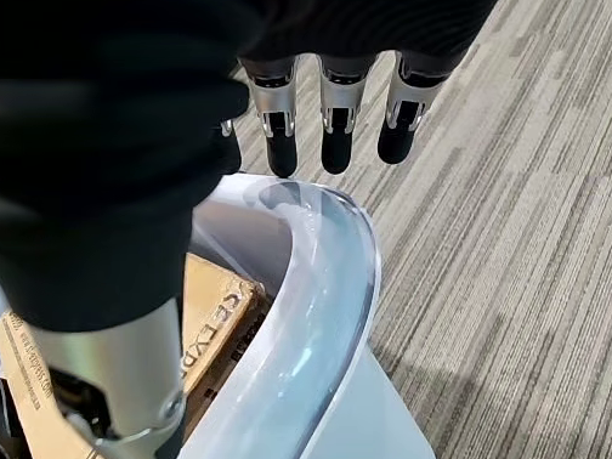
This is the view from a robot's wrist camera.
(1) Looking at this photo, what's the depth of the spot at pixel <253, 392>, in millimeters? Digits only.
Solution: 113
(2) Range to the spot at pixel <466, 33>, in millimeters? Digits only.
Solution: 83
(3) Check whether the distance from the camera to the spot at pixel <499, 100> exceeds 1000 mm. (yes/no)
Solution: No.
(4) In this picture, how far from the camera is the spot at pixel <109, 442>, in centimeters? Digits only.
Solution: 7.8
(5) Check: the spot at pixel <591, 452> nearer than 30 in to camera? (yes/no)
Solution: Yes.
